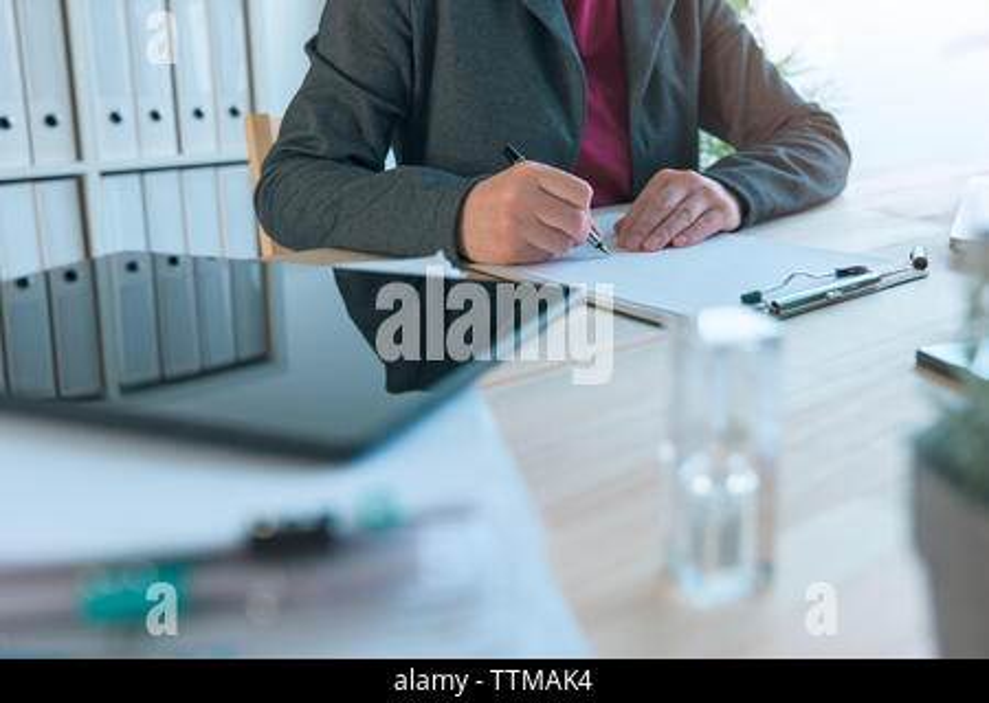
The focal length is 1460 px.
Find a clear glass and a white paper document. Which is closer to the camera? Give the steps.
Clear glass: at (721, 455), depth: about 55.7 cm
White paper document: at (684, 269), depth: about 93.0 cm
Comparison: 55.7 < 93.0
Closer to the camera: clear glass
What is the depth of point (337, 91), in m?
1.166
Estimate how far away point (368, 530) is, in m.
0.529
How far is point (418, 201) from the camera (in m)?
1.010
